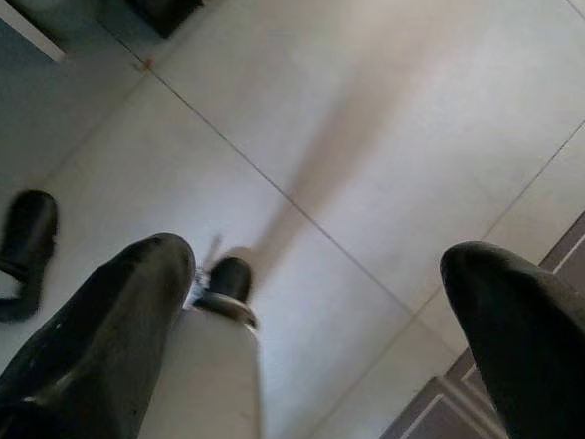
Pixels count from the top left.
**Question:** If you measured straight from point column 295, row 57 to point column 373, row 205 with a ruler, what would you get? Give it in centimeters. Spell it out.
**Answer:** Twenty-six centimetres

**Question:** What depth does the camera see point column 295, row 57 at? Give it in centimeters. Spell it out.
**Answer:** Sixty-one centimetres

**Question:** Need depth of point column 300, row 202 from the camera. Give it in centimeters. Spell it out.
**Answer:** Sixty-three centimetres

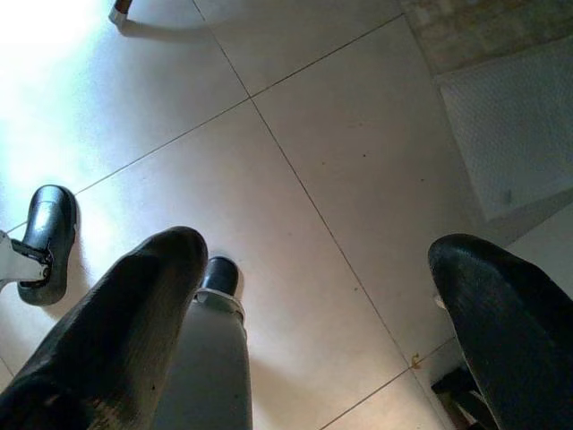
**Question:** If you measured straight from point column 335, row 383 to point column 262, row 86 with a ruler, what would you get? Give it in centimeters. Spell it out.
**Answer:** Fifty-five centimetres

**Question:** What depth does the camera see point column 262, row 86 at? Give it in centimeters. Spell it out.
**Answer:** Sixty-two centimetres

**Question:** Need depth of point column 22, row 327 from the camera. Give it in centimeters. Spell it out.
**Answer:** Sixty centimetres

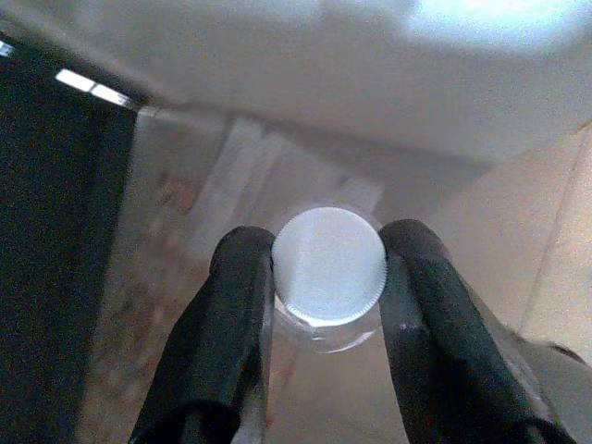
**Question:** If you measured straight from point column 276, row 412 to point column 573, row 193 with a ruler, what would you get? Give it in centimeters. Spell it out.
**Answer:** Sixty-two centimetres

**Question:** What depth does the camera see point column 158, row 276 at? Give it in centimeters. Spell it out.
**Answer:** Seventy-eight centimetres

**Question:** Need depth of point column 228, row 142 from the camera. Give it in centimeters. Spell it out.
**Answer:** Seventy centimetres

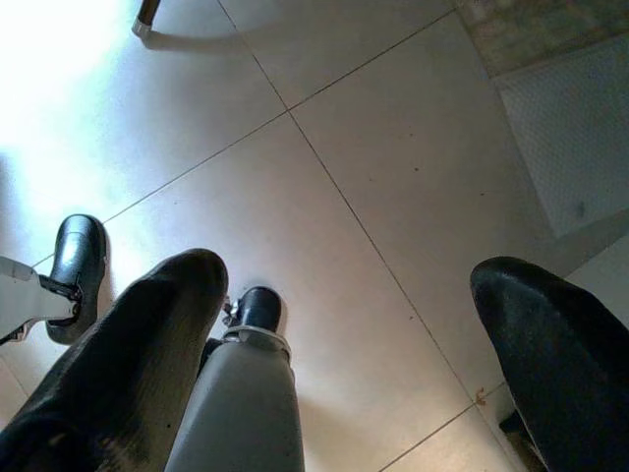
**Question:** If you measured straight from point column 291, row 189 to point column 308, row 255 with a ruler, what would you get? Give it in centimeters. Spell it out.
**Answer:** Eleven centimetres

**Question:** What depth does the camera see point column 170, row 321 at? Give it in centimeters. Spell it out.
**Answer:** Seven centimetres

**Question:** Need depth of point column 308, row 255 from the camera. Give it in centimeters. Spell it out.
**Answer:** Sixty-three centimetres

